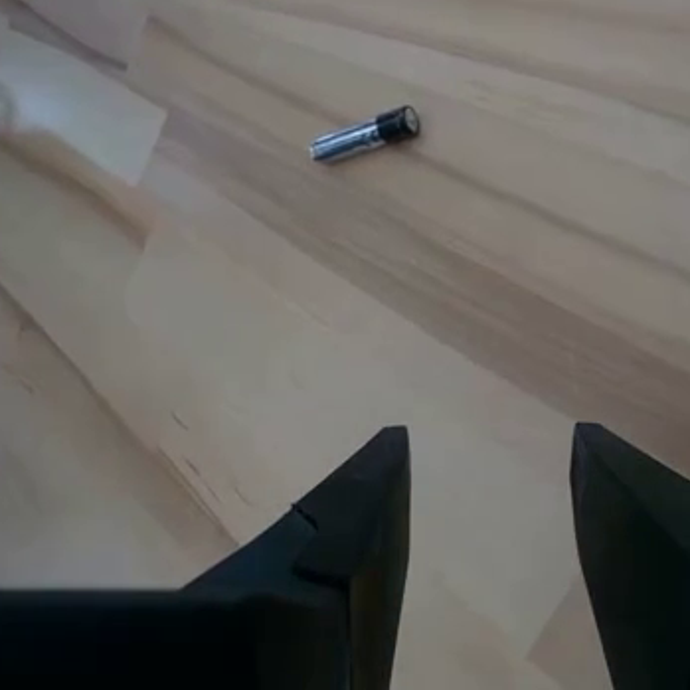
In the gripper's forward direction, the gap from the tips to the copper-topped dark cylindrical battery at 394,127 measures 14.1 cm.
The alignment correction needed for the copper-topped dark cylindrical battery at 394,127 in the gripper's own frame is 1.9 cm to the left and 4.5 cm up.
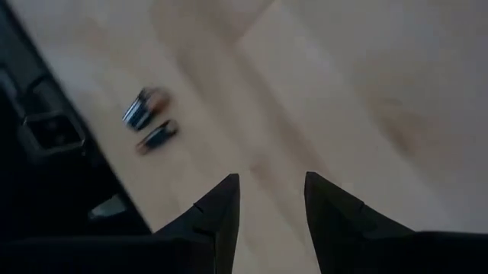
In the gripper's forward direction, the gap from the tips to the black-and-copper Duracell battery at 165,132 measures 10.6 cm.
